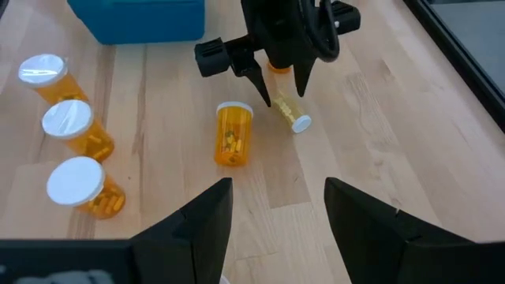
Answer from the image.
From the camera's view, if a tape measure were pulled out from the gripper to reach the white cap near (74, 186), which way would it extend, left or right? Answer: left
If the photo were rotated 360 degrees, which side would the white cap near (74, 186) end up on, left or right? Answer: left
